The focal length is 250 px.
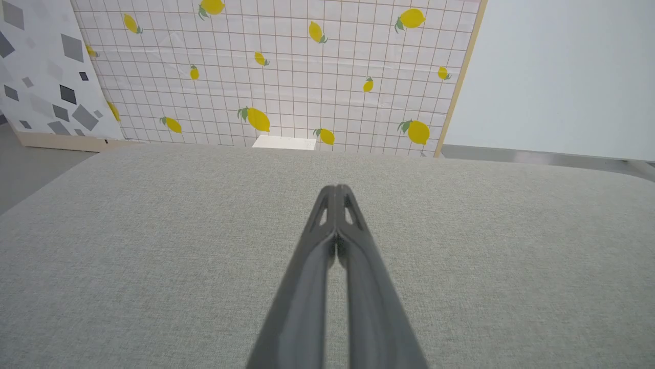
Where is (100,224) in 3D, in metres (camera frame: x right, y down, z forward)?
(-0.254, 0.055, 0.271)

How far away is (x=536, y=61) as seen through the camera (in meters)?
0.918

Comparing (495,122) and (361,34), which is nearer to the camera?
(361,34)

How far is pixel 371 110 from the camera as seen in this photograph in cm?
89.5

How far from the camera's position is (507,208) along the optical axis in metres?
0.321

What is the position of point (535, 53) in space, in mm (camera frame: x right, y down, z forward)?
(781, -460, 901)

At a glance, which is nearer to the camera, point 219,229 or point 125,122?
point 219,229

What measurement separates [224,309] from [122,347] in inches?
2.87

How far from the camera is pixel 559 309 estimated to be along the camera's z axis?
210 mm

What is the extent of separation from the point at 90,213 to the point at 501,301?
44.7 cm

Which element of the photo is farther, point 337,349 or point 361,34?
point 361,34

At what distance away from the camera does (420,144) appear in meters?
0.956

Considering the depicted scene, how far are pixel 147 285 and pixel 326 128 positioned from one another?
80.0 centimetres

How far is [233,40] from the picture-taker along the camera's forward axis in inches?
31.30

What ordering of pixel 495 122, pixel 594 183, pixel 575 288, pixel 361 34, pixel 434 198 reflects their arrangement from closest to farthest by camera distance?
pixel 575 288, pixel 434 198, pixel 594 183, pixel 361 34, pixel 495 122

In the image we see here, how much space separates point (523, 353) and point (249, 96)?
0.934 m

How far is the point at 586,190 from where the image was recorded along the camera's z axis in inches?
14.89

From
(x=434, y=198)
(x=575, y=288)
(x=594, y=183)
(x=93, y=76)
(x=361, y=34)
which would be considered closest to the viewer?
(x=575, y=288)

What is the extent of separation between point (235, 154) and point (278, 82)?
526mm

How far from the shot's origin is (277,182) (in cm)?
34.7

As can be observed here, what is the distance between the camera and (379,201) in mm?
322

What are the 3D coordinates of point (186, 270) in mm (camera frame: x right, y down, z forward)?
(-129, 87, 227)

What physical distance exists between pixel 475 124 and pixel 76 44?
1.550 meters
